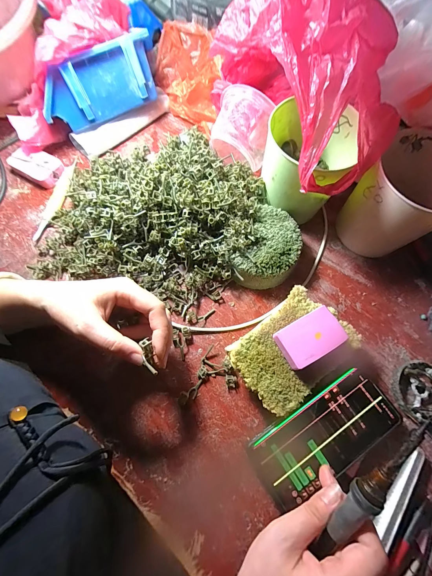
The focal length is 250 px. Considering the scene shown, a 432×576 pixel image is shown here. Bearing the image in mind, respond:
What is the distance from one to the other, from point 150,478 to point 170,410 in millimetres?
69

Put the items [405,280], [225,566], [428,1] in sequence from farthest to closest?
[405,280] → [225,566] → [428,1]

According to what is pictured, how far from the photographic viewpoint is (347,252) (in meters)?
0.366

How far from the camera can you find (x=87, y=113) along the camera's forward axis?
1.168ft

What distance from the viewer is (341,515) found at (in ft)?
0.649

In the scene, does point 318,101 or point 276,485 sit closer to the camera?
point 318,101

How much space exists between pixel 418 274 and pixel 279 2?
0.358 meters

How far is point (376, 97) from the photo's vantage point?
26.0 cm

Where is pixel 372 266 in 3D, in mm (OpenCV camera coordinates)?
(228, -32, 358)

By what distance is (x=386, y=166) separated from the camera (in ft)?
1.100

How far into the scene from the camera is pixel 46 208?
0.365 metres

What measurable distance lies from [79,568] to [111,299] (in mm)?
190

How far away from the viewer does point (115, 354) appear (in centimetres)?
30.4

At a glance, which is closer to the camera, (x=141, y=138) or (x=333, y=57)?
(x=333, y=57)

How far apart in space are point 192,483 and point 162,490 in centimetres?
3.2

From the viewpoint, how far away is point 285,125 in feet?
1.068

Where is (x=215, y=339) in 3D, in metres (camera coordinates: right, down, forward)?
(-0.001, 0.066, 0.316)

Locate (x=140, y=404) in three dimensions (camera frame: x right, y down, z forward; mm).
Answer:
(-88, 137, 289)

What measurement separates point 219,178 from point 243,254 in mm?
122

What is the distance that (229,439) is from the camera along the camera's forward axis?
0.281m

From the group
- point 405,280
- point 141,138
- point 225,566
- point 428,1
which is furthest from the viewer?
point 141,138

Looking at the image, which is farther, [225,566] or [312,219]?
[312,219]

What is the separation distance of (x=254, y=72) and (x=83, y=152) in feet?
0.939
